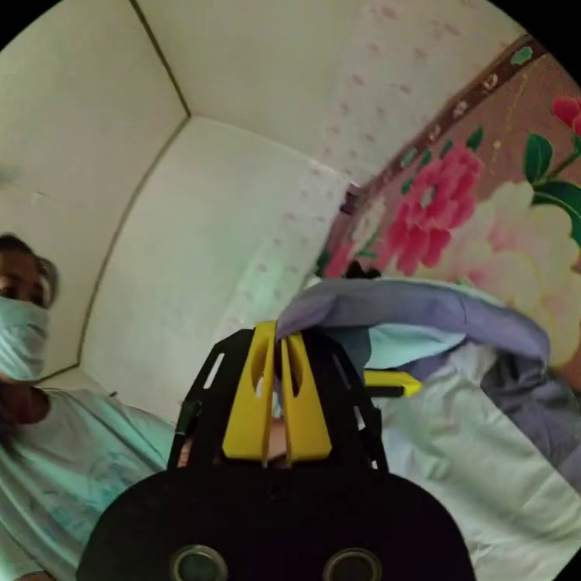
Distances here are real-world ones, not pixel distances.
- Say how far the point at (x=250, y=200) is from the point at (x=130, y=336).
- The distance is about 1.79 m.
- camera to the point at (x=158, y=225) distance pls
- About 1.85 m from the camera.
- Which would the camera see as farther away: the point at (x=194, y=221) or the point at (x=212, y=444)?
- The point at (x=194, y=221) is the more distant one.
